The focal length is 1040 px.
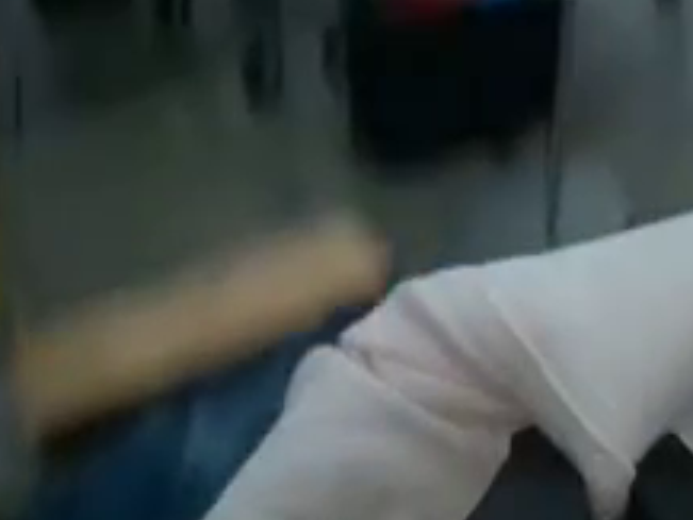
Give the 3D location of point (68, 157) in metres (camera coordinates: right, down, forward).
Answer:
(-0.648, -0.241, 2.605)

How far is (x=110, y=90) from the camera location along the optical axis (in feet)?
9.382

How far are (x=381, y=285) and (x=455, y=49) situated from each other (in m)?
1.571

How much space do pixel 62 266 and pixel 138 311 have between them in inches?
56.60

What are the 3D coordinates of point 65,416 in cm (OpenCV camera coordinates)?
(-19.9, 11.4, 78.2)

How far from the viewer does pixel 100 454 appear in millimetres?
707

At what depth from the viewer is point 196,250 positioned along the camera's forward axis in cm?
228.2

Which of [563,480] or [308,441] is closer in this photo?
[563,480]

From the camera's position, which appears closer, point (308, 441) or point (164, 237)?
point (308, 441)

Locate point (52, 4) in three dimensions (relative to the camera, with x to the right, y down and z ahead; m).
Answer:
(-0.858, -0.760, 3.279)

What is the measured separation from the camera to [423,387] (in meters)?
0.108

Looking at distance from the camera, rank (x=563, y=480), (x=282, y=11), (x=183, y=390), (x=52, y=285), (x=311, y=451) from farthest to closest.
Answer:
(x=282, y=11) > (x=52, y=285) > (x=183, y=390) > (x=311, y=451) > (x=563, y=480)

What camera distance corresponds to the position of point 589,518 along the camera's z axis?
8.2 centimetres

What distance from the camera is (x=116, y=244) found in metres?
2.309

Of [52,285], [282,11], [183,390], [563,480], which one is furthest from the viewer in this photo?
[282,11]

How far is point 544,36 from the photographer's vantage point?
2393mm

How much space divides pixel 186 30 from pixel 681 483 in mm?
3151

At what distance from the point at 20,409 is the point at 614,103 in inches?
83.02

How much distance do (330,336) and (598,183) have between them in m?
1.618

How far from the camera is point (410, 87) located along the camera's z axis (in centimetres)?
237.3

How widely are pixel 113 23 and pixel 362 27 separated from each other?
1.152m

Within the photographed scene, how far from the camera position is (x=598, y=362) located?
9.8cm

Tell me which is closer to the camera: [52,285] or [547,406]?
[547,406]
